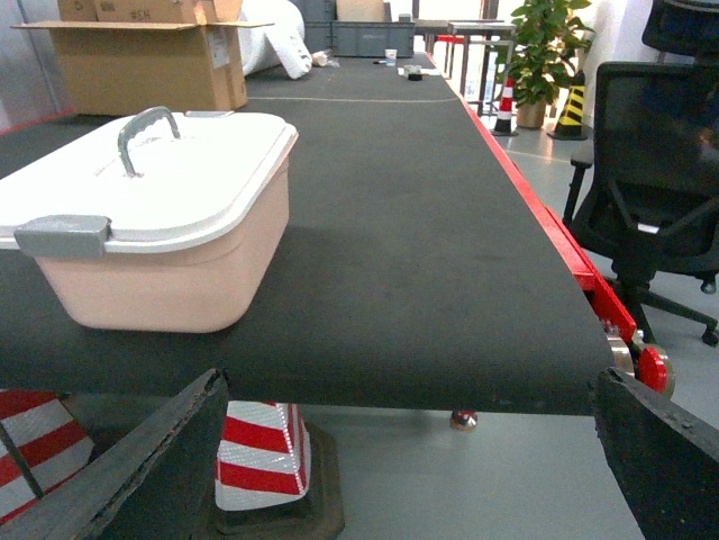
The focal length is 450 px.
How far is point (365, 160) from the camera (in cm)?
99.3
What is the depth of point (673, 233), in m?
1.353
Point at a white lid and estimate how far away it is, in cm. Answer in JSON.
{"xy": [203, 179], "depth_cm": 41.9}
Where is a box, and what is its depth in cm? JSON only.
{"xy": [153, 233], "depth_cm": 34.5}
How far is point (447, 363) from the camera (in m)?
0.459
